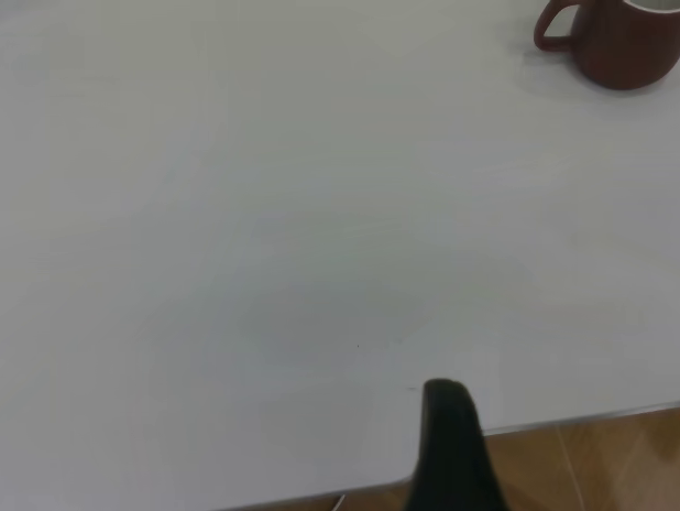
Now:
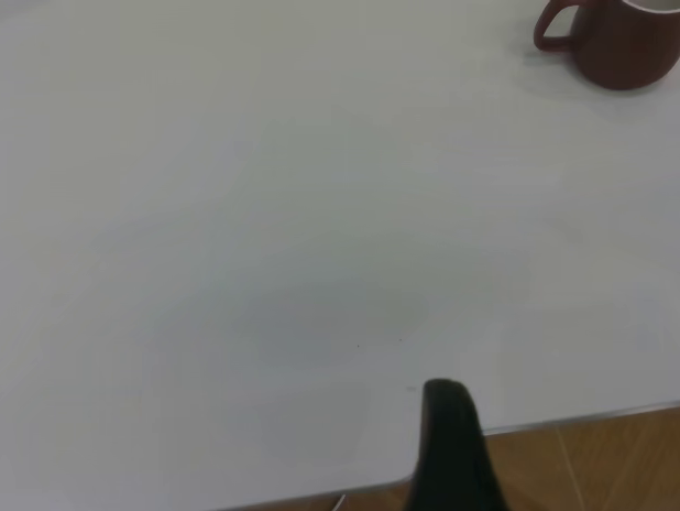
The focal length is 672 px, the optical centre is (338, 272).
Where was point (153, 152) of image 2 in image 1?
[153, 152]
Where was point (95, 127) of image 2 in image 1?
[94, 127]
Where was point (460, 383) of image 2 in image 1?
[460, 383]
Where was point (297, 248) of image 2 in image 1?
[297, 248]
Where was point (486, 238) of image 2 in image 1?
[487, 238]
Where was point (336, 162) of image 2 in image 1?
[336, 162]
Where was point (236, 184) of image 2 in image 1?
[235, 184]
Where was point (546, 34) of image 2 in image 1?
[546, 34]
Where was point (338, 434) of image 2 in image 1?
[338, 435]
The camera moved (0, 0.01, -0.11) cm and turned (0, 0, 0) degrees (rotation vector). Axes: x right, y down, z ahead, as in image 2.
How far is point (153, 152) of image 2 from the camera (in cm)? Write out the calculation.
Match in image 1: (153, 152)
Lens distortion: small
With the camera's turn undone = (153, 152) rotated by (0, 0, 0) degrees = (153, 152)
Parallax in x = 153 - 153 = 0 px, too small to triangulate
Depth ≈ 57.0 cm
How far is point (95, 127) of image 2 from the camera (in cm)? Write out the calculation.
Match in image 1: (94, 127)
Lens distortion: small
With the camera's turn undone = (94, 127) rotated by (0, 0, 0) degrees = (94, 127)
Parallax in x = 94 - 95 = -1 px, too small to triangulate
Depth ≈ 58.1 cm
